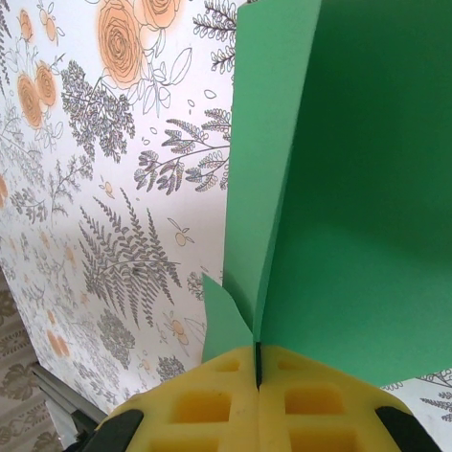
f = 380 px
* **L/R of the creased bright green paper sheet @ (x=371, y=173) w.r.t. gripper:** Right.
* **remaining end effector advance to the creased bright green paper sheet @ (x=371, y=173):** 3.0 centimeters.
